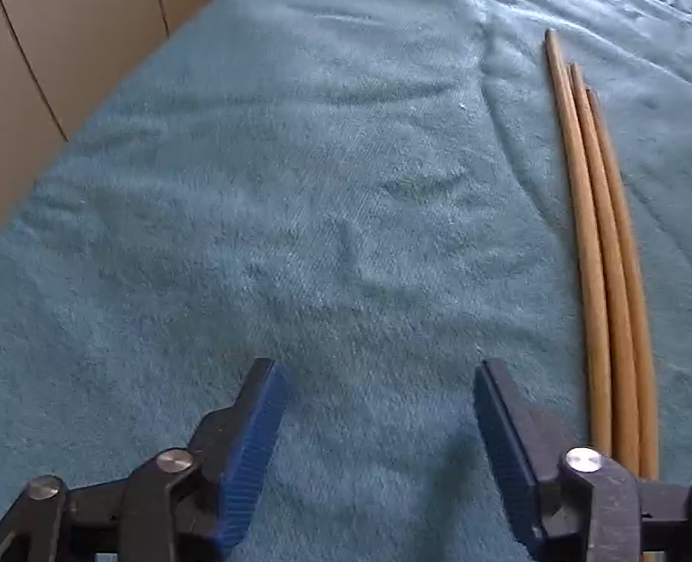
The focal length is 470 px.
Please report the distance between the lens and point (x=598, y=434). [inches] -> It's about 4.7 inches away.
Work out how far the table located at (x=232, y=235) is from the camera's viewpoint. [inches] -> Approximately 5.8 inches.
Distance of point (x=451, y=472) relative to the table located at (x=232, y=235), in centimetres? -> It comes to 9.8 centimetres.
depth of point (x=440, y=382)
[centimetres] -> Approximately 13.0 centimetres.
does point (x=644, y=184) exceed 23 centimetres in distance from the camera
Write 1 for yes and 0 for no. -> 0
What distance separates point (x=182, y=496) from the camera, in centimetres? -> Looks like 7.3 centimetres.
